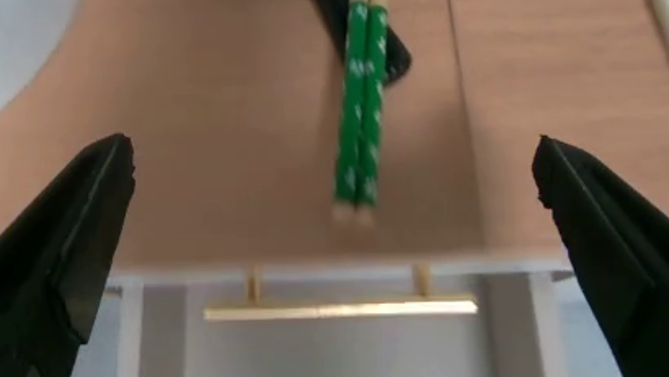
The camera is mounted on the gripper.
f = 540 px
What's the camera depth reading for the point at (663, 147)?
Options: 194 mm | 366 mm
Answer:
194 mm
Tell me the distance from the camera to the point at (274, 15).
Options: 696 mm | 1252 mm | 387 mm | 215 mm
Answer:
215 mm
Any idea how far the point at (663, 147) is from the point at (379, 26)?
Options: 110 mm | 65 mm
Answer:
110 mm
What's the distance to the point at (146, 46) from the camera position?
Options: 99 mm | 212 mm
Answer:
212 mm
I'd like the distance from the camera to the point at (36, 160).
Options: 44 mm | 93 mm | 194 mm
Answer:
194 mm
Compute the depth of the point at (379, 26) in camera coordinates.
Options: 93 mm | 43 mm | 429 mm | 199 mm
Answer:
199 mm
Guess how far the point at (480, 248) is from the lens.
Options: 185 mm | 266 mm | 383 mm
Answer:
185 mm
